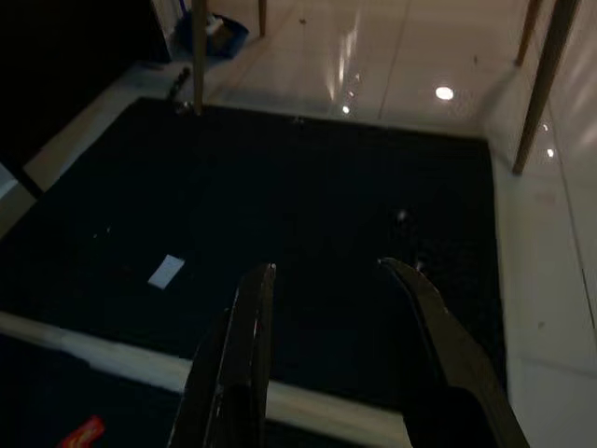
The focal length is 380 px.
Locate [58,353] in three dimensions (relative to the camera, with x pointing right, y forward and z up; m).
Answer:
(-0.535, 0.847, -0.293)

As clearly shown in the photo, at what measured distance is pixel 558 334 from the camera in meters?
0.818

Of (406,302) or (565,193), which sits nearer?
(406,302)

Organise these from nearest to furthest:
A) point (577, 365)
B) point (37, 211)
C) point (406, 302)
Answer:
point (406, 302) → point (577, 365) → point (37, 211)

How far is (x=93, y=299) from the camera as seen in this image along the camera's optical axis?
0.919 meters

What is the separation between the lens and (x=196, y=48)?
118.7 cm

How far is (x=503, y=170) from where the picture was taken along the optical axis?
1.128 meters

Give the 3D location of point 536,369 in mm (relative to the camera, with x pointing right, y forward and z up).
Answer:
(482, 778, -301)

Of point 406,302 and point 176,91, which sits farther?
point 176,91

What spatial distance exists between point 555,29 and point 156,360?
45.56 inches

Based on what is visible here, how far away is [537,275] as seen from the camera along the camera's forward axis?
904 millimetres

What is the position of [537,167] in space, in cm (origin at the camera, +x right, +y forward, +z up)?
(70.6, 113.2, 15.8)

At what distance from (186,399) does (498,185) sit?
118.4cm

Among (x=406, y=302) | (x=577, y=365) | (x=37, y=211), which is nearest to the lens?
(x=406, y=302)

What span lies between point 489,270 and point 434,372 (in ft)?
3.109

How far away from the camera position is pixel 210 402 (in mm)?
63

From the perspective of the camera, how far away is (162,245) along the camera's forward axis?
1002mm

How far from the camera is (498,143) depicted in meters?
1.206

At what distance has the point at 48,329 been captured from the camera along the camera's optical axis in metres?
0.884

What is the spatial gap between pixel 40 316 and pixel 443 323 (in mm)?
1065

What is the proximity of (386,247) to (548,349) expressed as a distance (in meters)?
0.397

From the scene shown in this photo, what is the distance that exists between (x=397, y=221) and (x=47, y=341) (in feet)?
2.907
